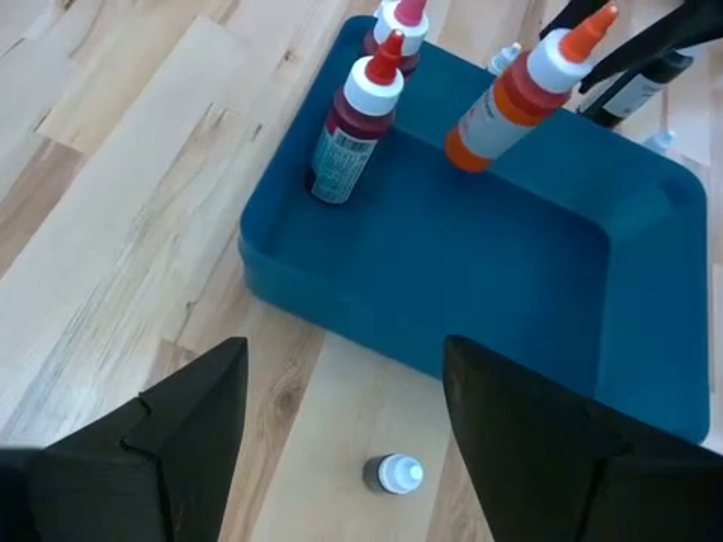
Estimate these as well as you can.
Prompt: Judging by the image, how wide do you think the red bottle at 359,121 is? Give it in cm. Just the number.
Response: 3.2

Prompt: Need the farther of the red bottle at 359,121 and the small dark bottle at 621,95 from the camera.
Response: small dark bottle

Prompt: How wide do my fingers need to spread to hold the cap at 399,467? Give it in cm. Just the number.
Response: 2.1

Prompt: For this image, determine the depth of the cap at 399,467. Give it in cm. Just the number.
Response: 22.8

